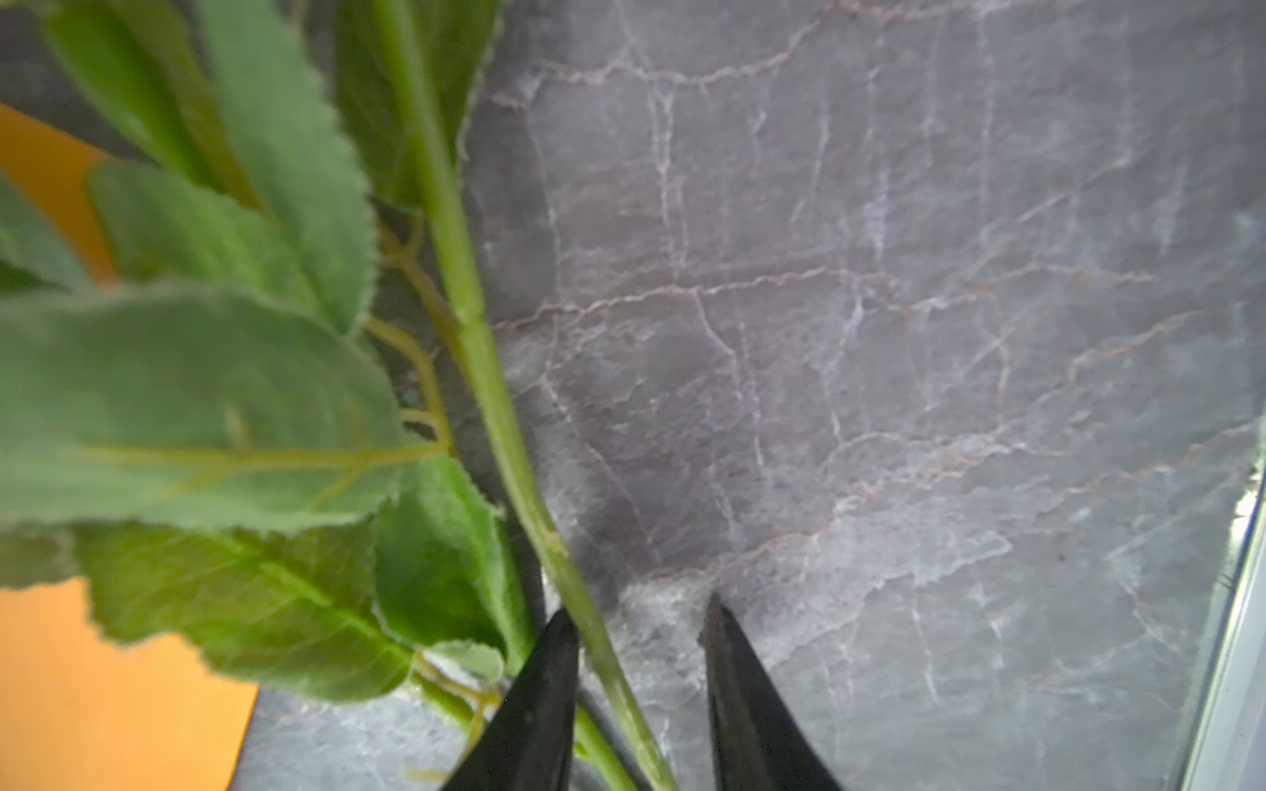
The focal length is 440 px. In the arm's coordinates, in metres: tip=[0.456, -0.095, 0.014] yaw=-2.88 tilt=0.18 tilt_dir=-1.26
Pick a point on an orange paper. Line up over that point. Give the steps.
Orange paper: pixel (112, 718)
Spot straight below the gripper: (634, 627)
Error right in the picture ≈ -0.121 m
Error up in the picture ≈ -0.023 m
Picture right, in the arm's axes = (cos(yaw), sin(yaw)) = (cos(-2.88), sin(-2.88)) = (-0.966, -0.259)
Picture up, in the arm's axes = (-sin(yaw), cos(yaw)) = (0.259, -0.966)
Move = error right · picture right + error up · picture up = -0.121 · (-0.966, -0.259) + (-0.023) · (0.259, -0.966) = (0.111, 0.054) m
Goal = tip + move = (0.456, -0.095) + (0.111, 0.054) = (0.567, -0.041) m
Distance to move = √(0.111² + 0.054²) = 0.123 m
Already lined up (within 0.02 m)? 0.123 ≥ 0.02, so no
